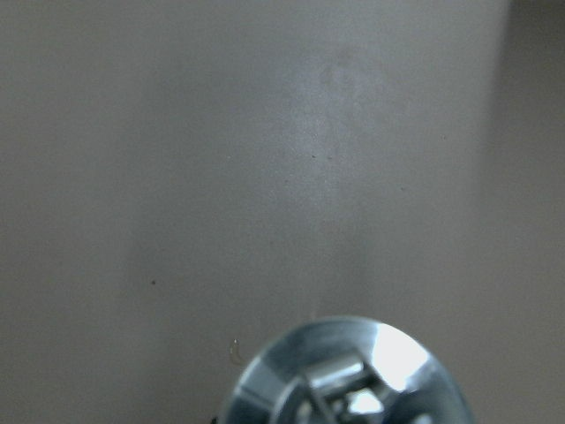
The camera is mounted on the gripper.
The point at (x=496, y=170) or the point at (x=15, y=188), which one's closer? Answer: The point at (x=15, y=188) and the point at (x=496, y=170) differ in depth, and the closer of them is the point at (x=15, y=188).
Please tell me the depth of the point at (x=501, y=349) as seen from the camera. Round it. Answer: The depth of the point at (x=501, y=349) is 0.26 m.
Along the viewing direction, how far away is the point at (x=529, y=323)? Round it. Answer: The depth of the point at (x=529, y=323) is 0.27 m.
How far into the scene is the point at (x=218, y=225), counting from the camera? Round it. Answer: The point at (x=218, y=225) is at a depth of 0.25 m.
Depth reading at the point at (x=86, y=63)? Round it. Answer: The range from the camera to the point at (x=86, y=63) is 0.27 m.
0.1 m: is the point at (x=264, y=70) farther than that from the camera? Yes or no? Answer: yes
